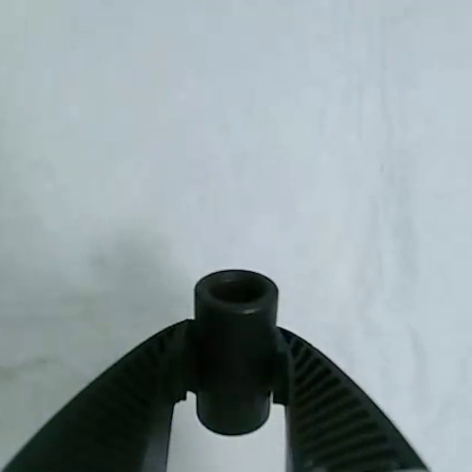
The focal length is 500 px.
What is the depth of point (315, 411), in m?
0.100
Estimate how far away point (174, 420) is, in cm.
16.6
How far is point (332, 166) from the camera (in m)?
0.186
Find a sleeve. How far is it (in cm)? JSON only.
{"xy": [237, 307], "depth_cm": 11.4}
